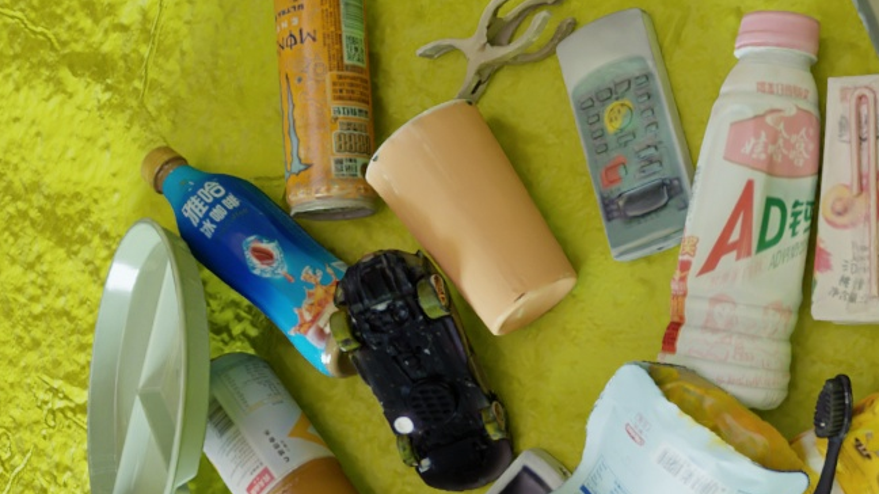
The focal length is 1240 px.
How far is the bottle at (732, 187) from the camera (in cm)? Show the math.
Edges: (784, 11), (722, 389)
Actual span: about 19.6 cm
Span in pixels = sqrt((784 - 722)^2 + (389 - 11)^2) = 383 px
Depth = focal length * actual span / span in pixels = 1240 * 19.6 / 383 = 63.5 cm
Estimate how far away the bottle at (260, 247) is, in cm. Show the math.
Edges: (142, 174), (349, 363)
Actual span: about 18.4 cm
Span in pixels = sqrt((349 - 142)^2 + (363 - 174)^2) = 280 px
Depth = focal length * actual span / span in pixels = 1240 * 18.4 / 280 = 81.5 cm
